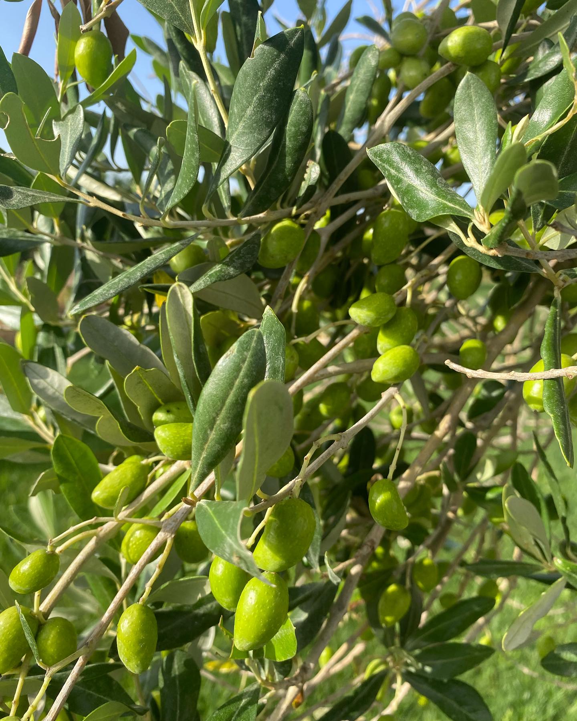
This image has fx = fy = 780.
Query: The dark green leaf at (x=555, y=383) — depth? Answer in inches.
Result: about 9.6 inches
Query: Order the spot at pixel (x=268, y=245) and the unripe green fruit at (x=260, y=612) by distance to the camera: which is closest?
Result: the unripe green fruit at (x=260, y=612)
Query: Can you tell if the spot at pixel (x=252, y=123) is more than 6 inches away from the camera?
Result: yes
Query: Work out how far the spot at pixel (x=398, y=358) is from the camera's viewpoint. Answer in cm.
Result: about 27.6 centimetres
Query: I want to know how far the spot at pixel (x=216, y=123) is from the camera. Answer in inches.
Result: about 11.5 inches
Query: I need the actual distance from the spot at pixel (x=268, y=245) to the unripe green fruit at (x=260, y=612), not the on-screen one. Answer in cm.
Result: about 13.1 centimetres
